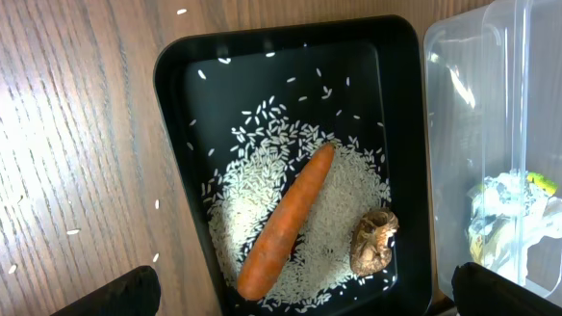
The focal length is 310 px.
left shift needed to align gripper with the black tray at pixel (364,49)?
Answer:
No.
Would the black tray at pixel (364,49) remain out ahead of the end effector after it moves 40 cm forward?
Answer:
No.
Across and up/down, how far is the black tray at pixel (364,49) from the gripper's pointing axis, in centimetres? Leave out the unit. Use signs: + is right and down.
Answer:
[5, -5]
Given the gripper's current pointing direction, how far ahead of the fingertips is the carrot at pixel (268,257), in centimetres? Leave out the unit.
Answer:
11
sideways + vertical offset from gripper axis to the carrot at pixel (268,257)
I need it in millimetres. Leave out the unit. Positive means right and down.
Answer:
[-29, 90]
